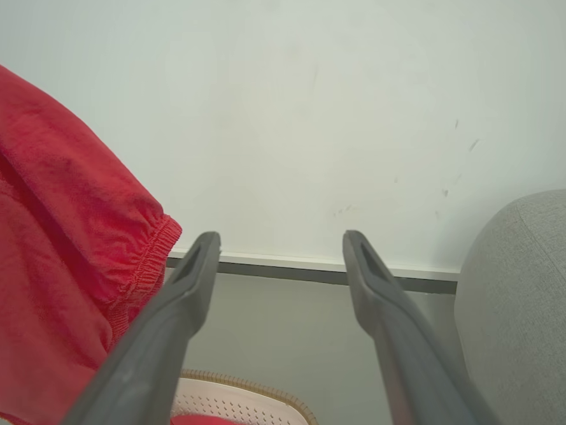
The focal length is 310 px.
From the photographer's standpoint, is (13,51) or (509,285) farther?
(13,51)

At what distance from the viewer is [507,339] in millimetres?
311

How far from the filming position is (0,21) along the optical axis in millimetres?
651

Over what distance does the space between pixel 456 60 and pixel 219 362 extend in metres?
0.673

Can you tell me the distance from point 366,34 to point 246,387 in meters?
0.547

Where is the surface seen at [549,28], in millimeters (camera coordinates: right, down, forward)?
(369, -256, 410)

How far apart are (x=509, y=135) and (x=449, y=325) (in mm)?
367

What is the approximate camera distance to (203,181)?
70.2cm

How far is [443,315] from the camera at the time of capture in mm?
616

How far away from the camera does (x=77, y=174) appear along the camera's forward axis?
176 mm

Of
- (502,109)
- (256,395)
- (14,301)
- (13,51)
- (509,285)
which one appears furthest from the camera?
(13,51)

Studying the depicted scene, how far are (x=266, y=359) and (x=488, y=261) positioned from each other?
43.2 centimetres

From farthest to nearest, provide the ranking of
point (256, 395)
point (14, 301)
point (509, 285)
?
point (256, 395) > point (509, 285) > point (14, 301)

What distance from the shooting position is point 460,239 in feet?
1.951

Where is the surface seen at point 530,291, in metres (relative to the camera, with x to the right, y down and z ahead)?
(0.258, 0.082, 0.302)

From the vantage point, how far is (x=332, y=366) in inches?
22.29

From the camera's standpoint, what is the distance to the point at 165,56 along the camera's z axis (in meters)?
0.590

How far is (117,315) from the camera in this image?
0.675ft

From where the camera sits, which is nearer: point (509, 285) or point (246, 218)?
point (509, 285)

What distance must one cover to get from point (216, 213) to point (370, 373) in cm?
47.1

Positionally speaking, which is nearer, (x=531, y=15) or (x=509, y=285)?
(x=509, y=285)

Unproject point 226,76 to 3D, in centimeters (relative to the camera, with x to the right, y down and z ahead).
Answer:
(-10.0, -24.8, 57.4)

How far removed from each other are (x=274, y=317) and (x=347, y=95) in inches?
18.88
